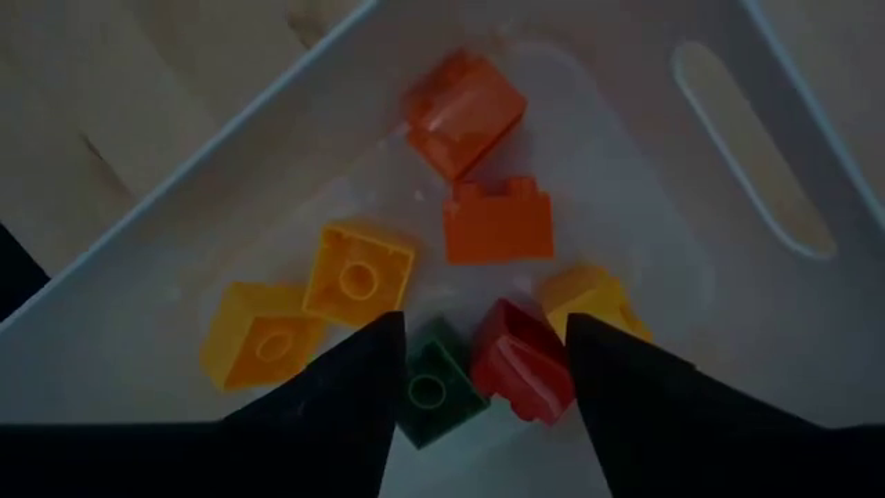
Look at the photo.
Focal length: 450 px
The correct sideways move for the gripper to avoid the white plastic bin at <764, 310> is to the left.
Compared with the jaws, the red block at <520, 364> is further to the right in the image.
Carrying the white plastic bin at <764, 310> to the orange block at <499, 226> means a horizontal move to the left in the frame.
